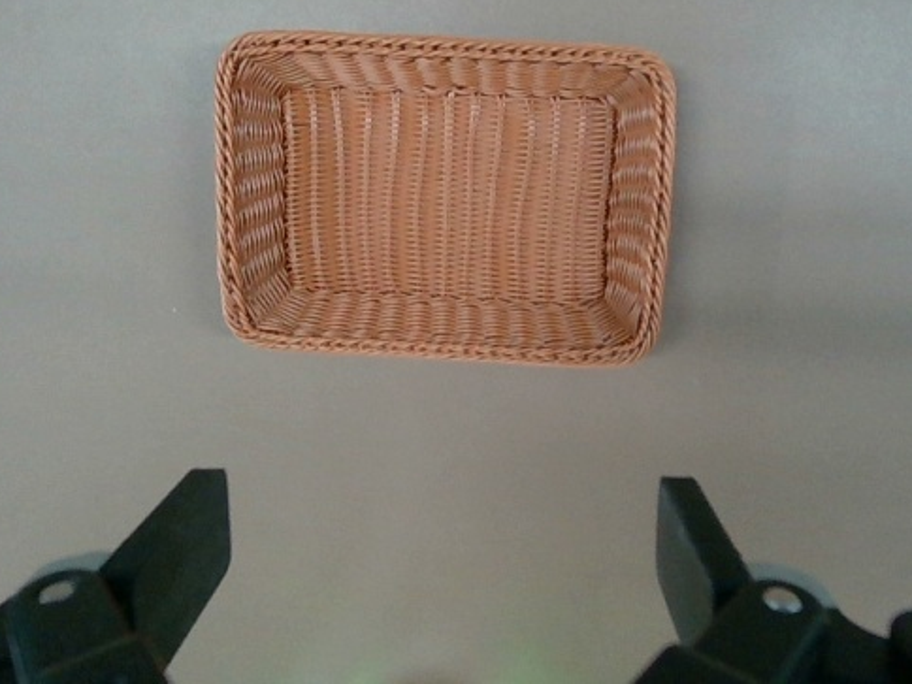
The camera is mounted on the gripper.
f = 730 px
(1) Wider than 10 centimeters? I mean the brown basket at (432, 195). Return a boolean.
Solution: true
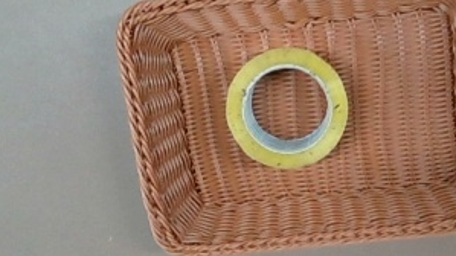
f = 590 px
(2) Wider than 7 centimeters? I mean the tape at (267, 148). Return a boolean.
Solution: true
